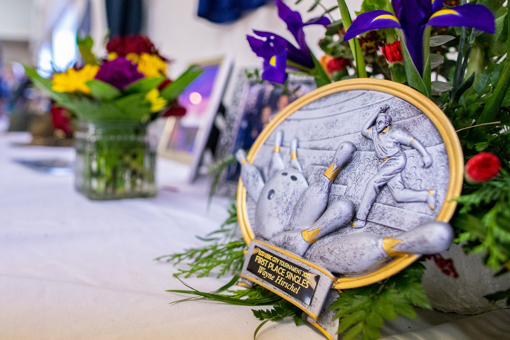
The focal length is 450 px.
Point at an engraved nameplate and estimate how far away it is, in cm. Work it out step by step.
Location: (287, 276)
Opposite edges: (247, 252), (325, 297)
Span in the image = √((325 − 247)² + (297 − 252)²) = 90 px
Actual span ≈ 6.4 cm
Depth = focal length × actual span ÷ span in the image = 450 × 6.4 ÷ 90 = 32.0 cm
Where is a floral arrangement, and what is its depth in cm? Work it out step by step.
Location: (115, 114)
Opposite edges: (109, 198), (120, 37)
Span in the image = √((120 − 109)² + (198 − 37)²) = 161 px
Actual span ≈ 22.4 cm
Depth = focal length × actual span ÷ span in the image = 450 × 22.4 ÷ 161 = 62.6 cm
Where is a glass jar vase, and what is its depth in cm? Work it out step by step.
Location: (114, 161)
Opposite edges: (74, 134), (156, 189)
Span in the image = √((156 − 74)² + (189 − 134)²) = 99 px
Actual span ≈ 14.1 cm
Depth = focal length × actual span ÷ span in the image = 450 × 14.1 ÷ 99 = 64.1 cm
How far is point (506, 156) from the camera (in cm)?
31.2
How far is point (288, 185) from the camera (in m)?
0.352
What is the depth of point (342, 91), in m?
0.354
